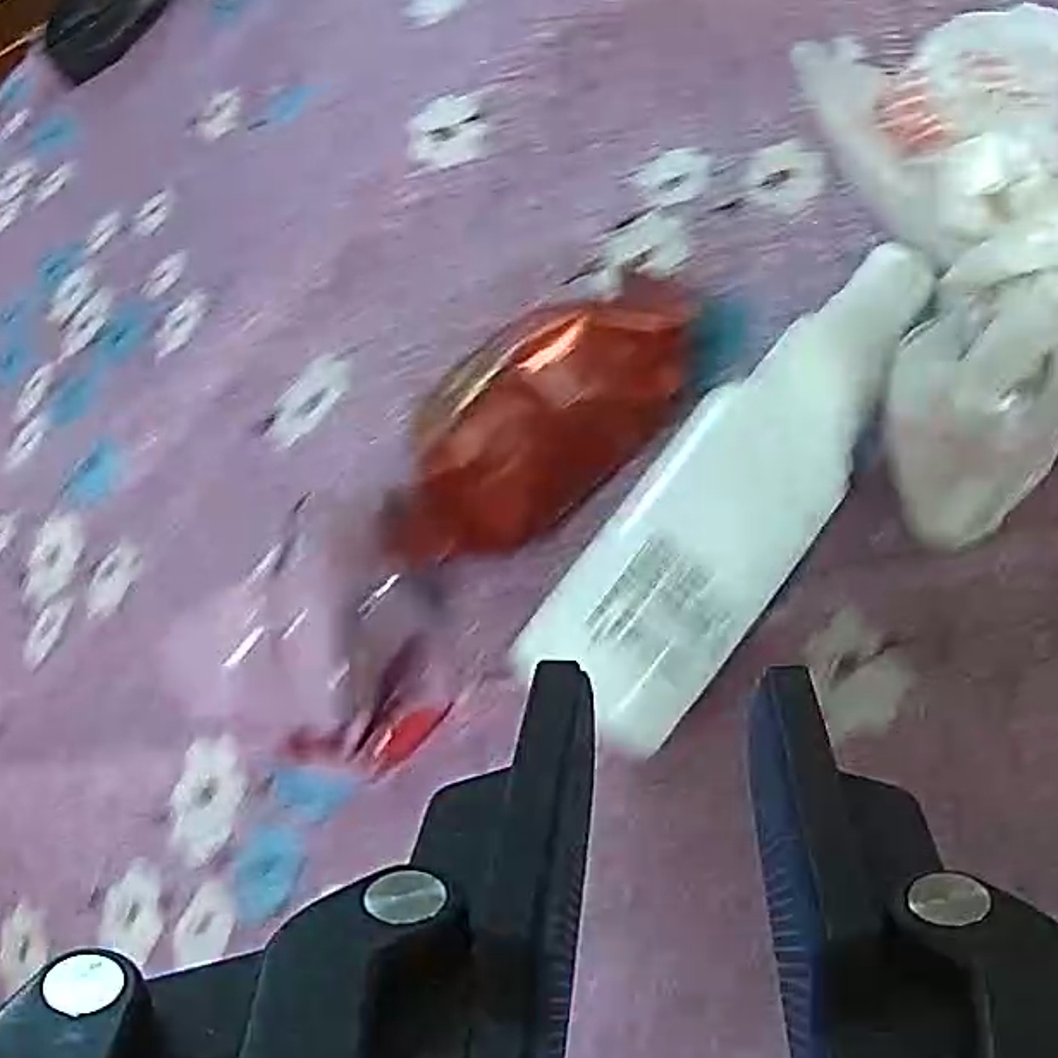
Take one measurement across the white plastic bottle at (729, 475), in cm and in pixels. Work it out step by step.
True size ≈ 2.9 cm
Edge pixels: (676, 434), (814, 542)
Apparent size = √((814 - 676)² + (542 - 434)²) = 175 px
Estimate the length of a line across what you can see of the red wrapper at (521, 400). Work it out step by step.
True size ≈ 3.5 cm
Edge pixels: (479, 350), (598, 490)
Apparent size = √((598 - 479)² + (490 - 350)²) = 184 px
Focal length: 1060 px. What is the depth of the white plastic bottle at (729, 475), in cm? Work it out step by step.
Depth = focal length · true size / apparent size = 1060 · 2.9 / 175 = 17.6 cm
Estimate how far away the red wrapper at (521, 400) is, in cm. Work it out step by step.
Depth = focal length · true size / apparent size = 1060 · 3.5 / 184 = 20.2 cm
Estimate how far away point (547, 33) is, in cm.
30.2
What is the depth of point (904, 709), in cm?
16.6
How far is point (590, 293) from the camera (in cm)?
24.0
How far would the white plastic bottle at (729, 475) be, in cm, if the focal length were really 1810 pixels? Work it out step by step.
Depth = focal length · true size / apparent size = 1810 · 2.9 / 175 = 30.0 cm
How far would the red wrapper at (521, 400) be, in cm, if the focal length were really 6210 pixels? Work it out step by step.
Depth = focal length · true size / apparent size = 6210 · 3.5 / 184 = 118.1 cm
